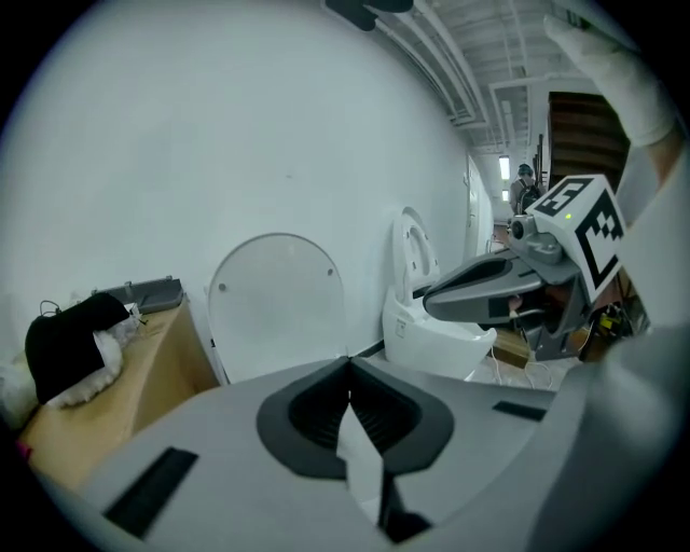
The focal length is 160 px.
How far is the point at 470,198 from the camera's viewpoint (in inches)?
86.44

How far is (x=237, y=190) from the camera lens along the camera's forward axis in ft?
1.519

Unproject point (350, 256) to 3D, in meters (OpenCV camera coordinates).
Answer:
(0.031, -0.105, 0.829)

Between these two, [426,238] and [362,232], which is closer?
[362,232]

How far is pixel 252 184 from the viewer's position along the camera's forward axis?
48.9 centimetres

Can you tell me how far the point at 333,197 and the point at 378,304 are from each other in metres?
0.708

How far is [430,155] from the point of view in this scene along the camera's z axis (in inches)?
47.45

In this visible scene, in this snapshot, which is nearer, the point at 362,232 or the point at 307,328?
the point at 307,328

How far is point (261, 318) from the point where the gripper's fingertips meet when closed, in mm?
333

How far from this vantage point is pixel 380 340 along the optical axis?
1.145m

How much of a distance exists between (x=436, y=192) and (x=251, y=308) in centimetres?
173.6

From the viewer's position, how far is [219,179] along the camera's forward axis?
416 mm

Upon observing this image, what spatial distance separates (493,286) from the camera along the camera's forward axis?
0.327 feet

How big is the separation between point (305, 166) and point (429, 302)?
70.2 centimetres

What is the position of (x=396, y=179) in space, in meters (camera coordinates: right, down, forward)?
(0.336, -0.637, 0.949)

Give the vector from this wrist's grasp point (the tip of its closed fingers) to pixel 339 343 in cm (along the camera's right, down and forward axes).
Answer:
(-2.8, 17.2, 41.1)

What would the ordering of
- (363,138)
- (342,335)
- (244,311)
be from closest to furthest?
(244,311) → (342,335) → (363,138)

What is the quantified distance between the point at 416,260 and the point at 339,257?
0.477 meters

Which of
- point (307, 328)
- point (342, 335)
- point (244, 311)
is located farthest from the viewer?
point (342, 335)

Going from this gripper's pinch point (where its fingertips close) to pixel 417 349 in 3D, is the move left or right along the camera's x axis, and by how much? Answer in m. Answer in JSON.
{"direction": "right", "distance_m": 0.381}

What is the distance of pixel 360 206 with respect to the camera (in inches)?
31.76

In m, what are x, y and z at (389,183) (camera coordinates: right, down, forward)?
(0.279, -0.578, 0.915)

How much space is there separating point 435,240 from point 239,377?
1729mm

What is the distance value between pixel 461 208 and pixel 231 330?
2.831 metres

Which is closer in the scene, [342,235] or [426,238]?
[342,235]

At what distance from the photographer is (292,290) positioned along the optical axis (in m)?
0.409

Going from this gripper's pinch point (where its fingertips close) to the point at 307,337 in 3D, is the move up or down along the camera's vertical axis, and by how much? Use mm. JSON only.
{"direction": "down", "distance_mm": 125}
